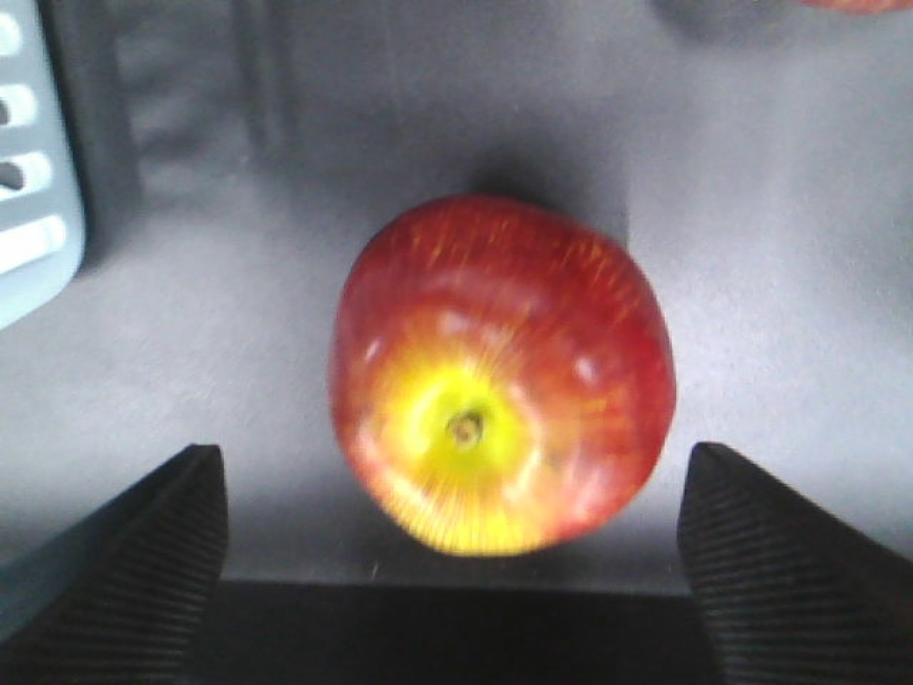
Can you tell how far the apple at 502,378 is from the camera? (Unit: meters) about 0.128 meters
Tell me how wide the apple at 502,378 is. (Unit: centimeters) about 6.9 centimeters
